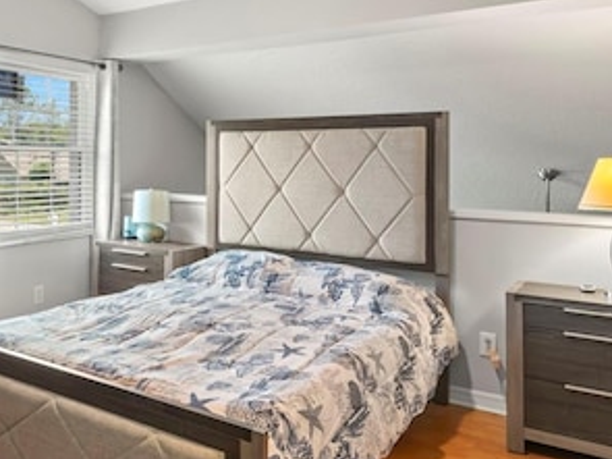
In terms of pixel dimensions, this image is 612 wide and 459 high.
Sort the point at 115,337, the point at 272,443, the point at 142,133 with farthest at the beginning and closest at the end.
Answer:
the point at 142,133 > the point at 115,337 > the point at 272,443

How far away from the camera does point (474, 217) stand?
3760 mm

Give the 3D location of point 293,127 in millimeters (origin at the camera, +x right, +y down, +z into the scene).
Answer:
(-96, -665, 4055)

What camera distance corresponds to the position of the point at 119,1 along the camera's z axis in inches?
169

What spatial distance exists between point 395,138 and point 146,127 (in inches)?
95.1

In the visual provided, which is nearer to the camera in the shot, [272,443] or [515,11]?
[272,443]

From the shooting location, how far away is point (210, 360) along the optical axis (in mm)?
2455

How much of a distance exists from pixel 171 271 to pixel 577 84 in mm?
2776

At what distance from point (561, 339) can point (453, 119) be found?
195cm

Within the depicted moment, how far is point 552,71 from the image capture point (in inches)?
157

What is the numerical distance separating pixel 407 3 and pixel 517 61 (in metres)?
0.88

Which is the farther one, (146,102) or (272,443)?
(146,102)

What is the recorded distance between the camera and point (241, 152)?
4239mm

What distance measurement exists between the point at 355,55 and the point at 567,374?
2282 mm

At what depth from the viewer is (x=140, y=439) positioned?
1955mm

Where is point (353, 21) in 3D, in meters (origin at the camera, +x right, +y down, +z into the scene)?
(0.26, -1.21, 3.63)

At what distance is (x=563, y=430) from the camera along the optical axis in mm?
3220

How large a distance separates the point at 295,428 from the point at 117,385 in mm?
590

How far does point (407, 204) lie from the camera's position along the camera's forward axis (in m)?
3.76

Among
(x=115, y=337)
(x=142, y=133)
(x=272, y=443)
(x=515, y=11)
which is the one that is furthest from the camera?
(x=142, y=133)

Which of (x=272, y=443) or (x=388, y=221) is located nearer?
(x=272, y=443)

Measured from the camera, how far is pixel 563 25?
3.63 metres

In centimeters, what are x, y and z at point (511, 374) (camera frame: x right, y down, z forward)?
(93, 66, 328)
